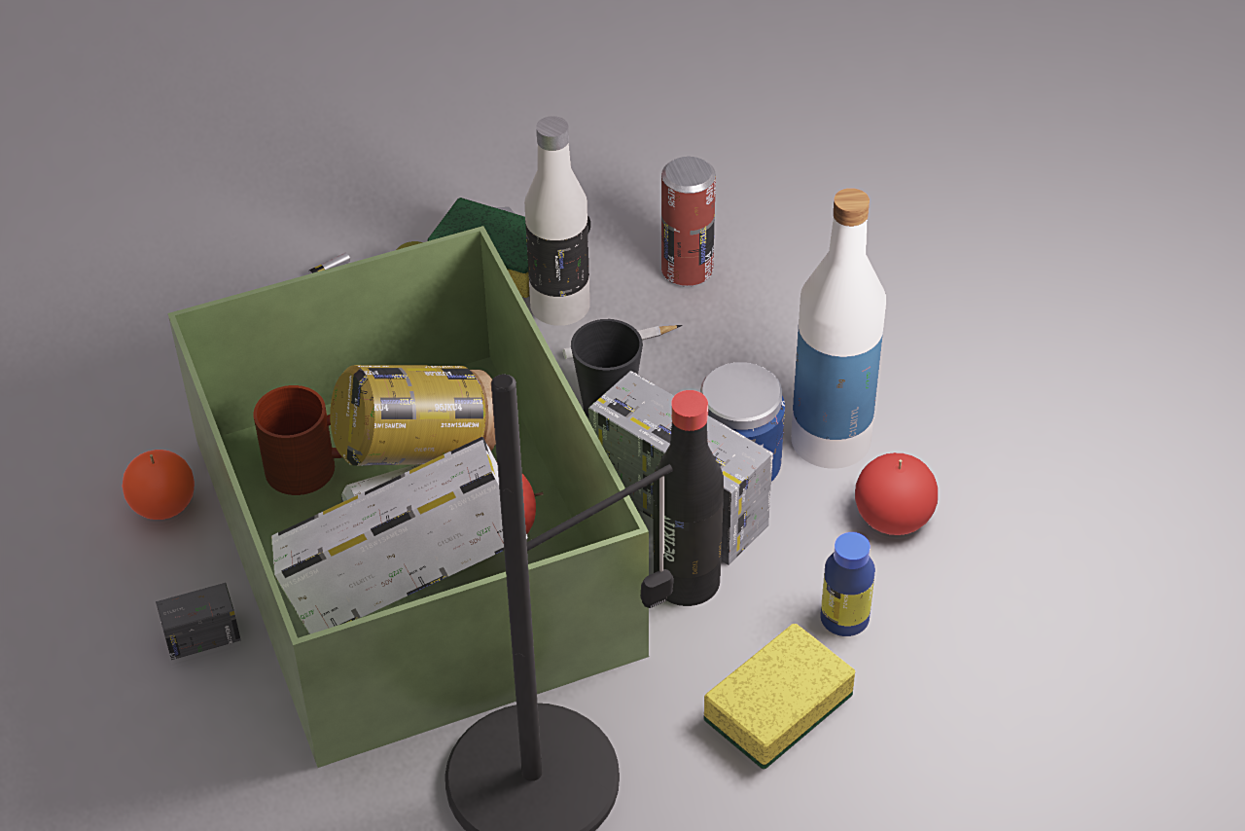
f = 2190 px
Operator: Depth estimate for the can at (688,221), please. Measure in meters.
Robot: 2.15 metres.
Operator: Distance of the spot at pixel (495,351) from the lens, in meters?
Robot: 2.12 metres.
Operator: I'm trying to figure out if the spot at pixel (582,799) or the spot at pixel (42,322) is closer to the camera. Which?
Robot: The spot at pixel (582,799).
